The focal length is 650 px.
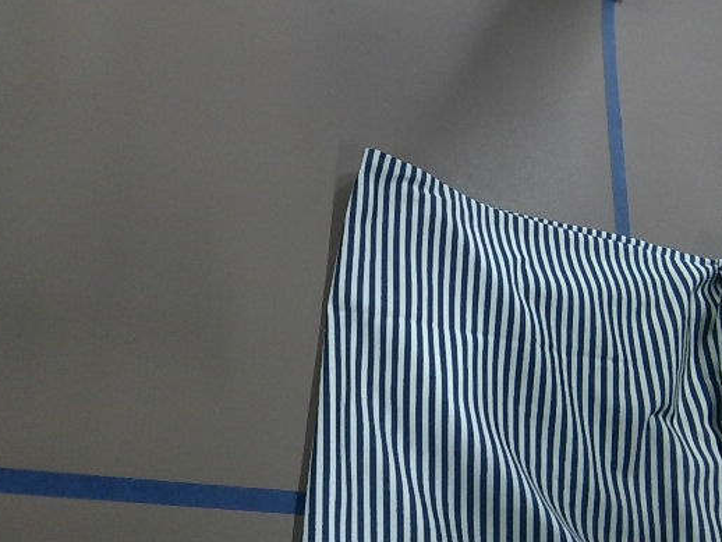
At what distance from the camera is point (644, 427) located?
344 millimetres

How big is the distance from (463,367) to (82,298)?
0.616 feet

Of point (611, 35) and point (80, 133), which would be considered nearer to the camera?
point (80, 133)

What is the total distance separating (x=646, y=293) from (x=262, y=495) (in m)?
0.238

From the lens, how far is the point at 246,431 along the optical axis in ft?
0.988

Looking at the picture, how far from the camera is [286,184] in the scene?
0.346 metres

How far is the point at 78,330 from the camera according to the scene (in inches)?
11.73

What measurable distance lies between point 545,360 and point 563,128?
149 millimetres

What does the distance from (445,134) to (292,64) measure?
97mm

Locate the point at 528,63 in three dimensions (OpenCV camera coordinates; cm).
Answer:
(10.6, -13.1, 41.0)

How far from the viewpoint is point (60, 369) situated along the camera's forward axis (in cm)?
29.1

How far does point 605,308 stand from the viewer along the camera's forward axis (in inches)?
14.19

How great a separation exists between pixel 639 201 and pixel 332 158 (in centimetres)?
19.0

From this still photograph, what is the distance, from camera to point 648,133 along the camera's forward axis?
41.4 centimetres

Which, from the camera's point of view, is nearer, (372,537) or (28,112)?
(372,537)

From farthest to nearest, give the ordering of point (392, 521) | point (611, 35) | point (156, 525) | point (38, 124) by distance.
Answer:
point (611, 35)
point (38, 124)
point (392, 521)
point (156, 525)

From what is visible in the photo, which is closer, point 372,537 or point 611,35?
point 372,537

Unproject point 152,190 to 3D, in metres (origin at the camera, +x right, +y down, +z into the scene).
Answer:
(-0.105, -0.041, 0.328)

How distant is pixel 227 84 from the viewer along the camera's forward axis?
1.171ft

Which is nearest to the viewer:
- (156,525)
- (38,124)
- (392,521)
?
(156,525)

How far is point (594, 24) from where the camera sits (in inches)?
17.04

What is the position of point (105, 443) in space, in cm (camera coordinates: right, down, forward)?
(-11.3, 7.6, 28.6)

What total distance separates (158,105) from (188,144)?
0.028m
